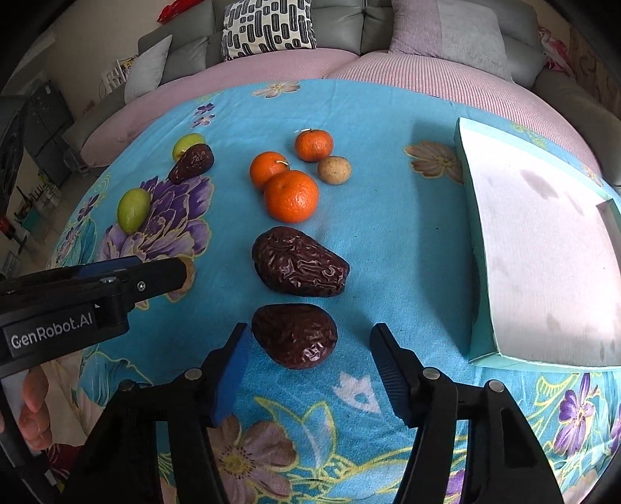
**What width must the gripper clear to close on the wrinkled dark red-brown fruit at [296, 335]?**
4.1 cm.

**Find the depth of the wrinkled dark red-brown fruit at [296, 335].**
10.7 cm.

